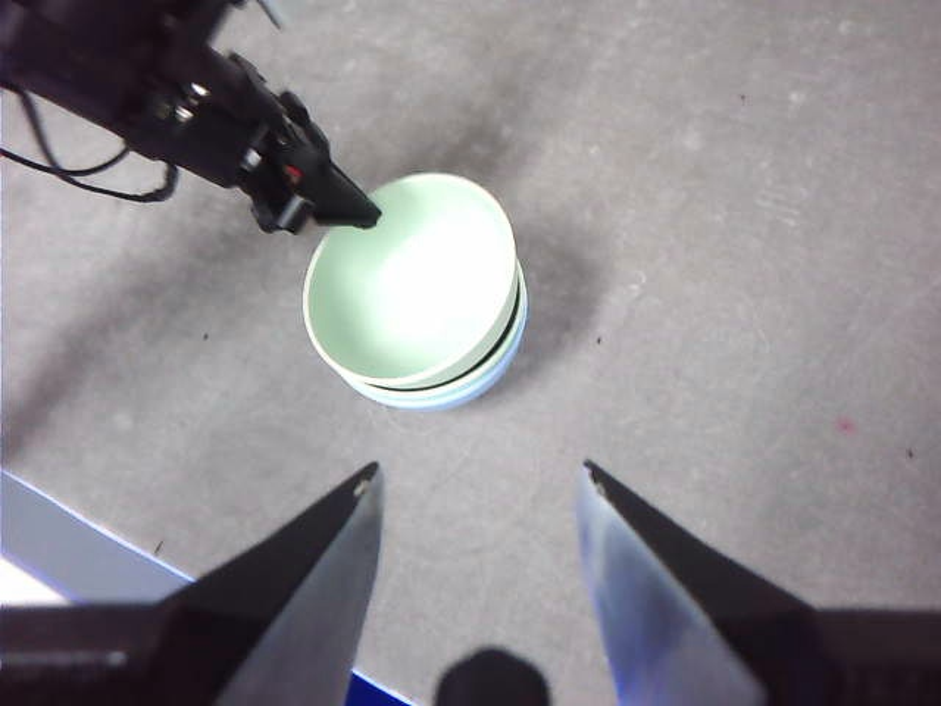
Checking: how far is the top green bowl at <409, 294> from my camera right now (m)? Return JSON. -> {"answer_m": 0.436}
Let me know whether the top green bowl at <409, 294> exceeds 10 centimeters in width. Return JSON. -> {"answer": true}
